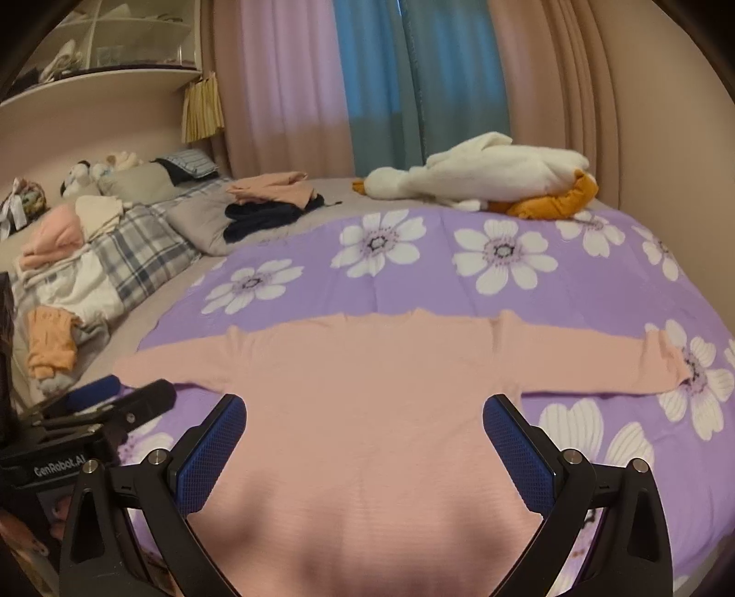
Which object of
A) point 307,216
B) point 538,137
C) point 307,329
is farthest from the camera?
point 538,137

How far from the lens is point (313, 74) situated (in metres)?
1.10

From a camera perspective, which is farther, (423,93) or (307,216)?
(423,93)

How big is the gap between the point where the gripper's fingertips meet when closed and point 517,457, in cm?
7.3

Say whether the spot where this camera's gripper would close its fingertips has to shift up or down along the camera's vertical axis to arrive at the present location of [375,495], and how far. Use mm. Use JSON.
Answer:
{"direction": "down", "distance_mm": 125}

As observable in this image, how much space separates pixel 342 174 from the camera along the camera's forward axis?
1.42 m

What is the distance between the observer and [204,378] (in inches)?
14.60

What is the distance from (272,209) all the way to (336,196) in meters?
0.34

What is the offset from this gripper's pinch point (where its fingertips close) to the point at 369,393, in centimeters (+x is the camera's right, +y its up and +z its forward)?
(0.2, -5.6, 20.0)

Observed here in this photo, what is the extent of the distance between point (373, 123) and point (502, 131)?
0.67 meters

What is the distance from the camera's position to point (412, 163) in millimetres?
1292

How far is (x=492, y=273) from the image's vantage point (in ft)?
1.68

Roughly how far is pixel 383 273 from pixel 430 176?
0.41 metres

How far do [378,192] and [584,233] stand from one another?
2.294 ft

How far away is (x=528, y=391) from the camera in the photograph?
0.924 feet

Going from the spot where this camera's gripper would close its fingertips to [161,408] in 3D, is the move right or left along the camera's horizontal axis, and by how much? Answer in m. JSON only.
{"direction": "left", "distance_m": 0.116}

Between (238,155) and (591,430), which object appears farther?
(238,155)

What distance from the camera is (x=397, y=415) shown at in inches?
11.66

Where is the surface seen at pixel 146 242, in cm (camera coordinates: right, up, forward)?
(-73.6, 24.5, 71.2)

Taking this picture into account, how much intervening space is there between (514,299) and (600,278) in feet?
0.79

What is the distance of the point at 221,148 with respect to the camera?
4.535 ft

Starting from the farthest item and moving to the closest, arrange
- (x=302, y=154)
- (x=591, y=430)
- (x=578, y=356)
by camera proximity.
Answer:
(x=302, y=154) > (x=578, y=356) > (x=591, y=430)

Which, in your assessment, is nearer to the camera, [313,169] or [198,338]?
[198,338]

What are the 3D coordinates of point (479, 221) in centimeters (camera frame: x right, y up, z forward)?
(27.9, 23.5, 64.0)

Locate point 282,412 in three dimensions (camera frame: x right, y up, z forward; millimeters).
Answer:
(-101, -115, 314)

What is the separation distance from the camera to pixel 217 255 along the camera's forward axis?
869mm

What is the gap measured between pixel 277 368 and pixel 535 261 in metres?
0.53
